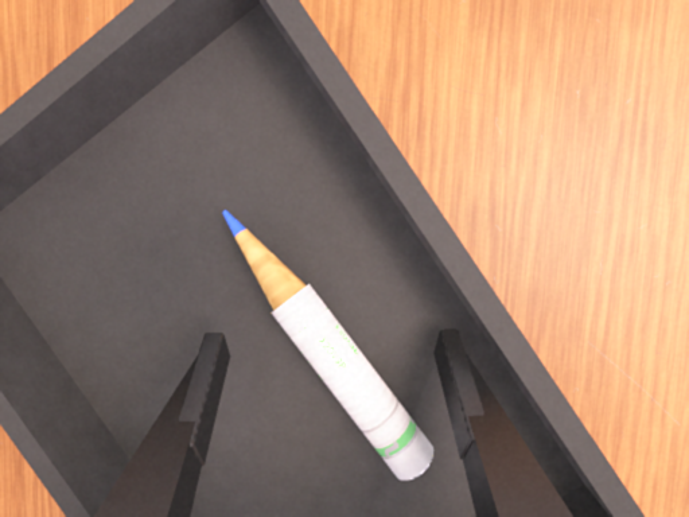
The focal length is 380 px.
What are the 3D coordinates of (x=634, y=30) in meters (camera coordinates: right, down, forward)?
(0.097, -0.076, 0.127)

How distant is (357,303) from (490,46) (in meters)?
0.101

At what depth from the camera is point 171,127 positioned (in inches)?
5.51

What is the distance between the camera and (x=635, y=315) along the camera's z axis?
134 millimetres

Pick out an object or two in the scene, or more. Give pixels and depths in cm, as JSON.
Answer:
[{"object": "tray", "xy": [174, 272], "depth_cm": 14.5}, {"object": "marker", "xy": [337, 360], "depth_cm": 12.6}]

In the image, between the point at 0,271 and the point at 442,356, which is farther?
the point at 0,271

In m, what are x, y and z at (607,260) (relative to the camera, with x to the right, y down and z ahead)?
(0.093, 0.001, 0.134)

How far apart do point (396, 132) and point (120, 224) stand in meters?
0.109

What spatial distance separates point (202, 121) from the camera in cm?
13.9

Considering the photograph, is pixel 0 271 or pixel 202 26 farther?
pixel 0 271

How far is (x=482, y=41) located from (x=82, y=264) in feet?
0.556

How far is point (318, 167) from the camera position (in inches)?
5.38

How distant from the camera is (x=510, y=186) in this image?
0.134 m

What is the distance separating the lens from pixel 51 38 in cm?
14.4

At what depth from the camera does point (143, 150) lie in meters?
0.142

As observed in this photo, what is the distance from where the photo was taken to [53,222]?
5.81 inches

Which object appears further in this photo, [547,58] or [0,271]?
[0,271]

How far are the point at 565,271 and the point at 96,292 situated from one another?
17.7 cm
